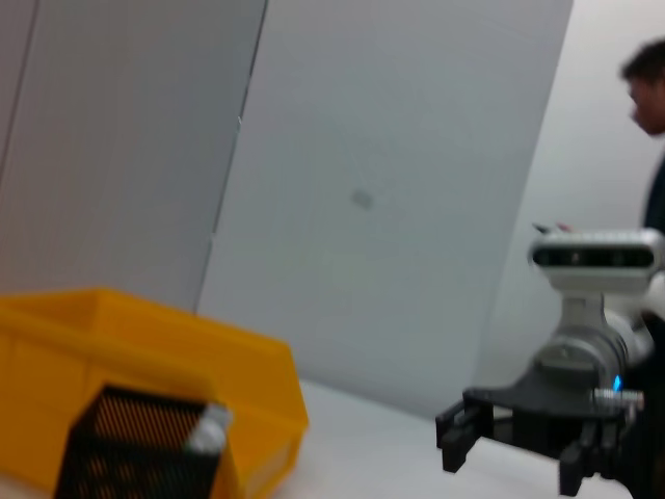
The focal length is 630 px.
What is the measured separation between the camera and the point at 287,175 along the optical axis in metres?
0.874

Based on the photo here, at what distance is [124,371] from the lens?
0.400 metres

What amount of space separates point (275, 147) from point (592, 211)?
1865 millimetres

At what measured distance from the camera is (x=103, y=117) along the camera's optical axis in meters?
0.612

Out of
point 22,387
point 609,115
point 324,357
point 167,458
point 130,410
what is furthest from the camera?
point 609,115

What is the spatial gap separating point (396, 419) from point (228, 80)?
0.482m

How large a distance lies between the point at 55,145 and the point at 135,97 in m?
0.120

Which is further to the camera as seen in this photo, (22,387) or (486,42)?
(486,42)

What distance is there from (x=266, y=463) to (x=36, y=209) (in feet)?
1.003

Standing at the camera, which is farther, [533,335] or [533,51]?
[533,335]

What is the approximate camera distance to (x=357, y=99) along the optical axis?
85.5 cm

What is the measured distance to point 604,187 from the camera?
7.841 ft

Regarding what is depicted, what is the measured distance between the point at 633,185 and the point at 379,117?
186.7cm

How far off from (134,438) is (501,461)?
48.6 cm

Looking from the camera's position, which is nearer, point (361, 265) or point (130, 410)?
point (130, 410)

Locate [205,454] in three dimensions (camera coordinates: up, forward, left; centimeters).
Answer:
(-9.5, 29.9, 5.6)

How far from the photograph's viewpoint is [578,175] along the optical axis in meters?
2.401

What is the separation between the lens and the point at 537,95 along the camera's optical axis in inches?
32.02

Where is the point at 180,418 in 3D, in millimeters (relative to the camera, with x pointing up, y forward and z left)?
(-94, 362, 83)

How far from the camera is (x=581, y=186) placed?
2.403 m

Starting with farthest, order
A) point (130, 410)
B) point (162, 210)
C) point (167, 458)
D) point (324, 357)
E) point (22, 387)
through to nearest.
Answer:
point (324, 357) > point (162, 210) > point (22, 387) > point (130, 410) > point (167, 458)

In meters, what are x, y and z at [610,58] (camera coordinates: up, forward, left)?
(0.719, 2.364, -1.053)

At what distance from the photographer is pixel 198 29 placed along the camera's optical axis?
28.96 inches
